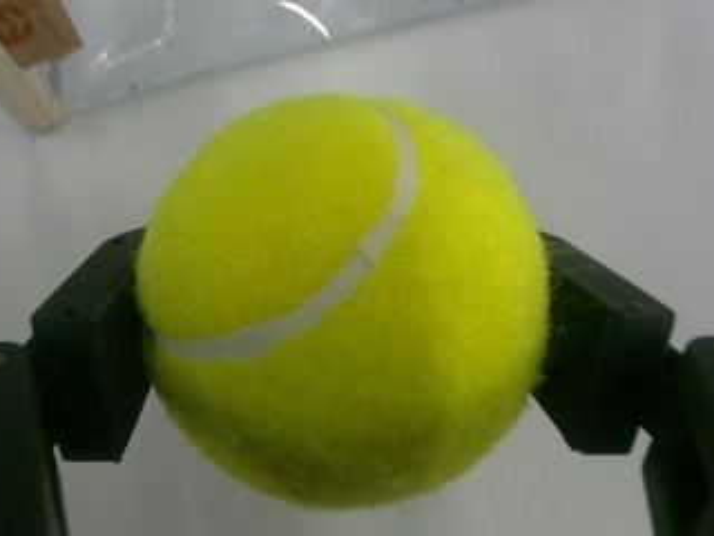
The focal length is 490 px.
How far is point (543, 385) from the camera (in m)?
0.088
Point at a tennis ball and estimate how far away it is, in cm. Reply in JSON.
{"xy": [342, 264], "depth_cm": 6.4}
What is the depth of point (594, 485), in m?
0.153
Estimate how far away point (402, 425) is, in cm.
6.3
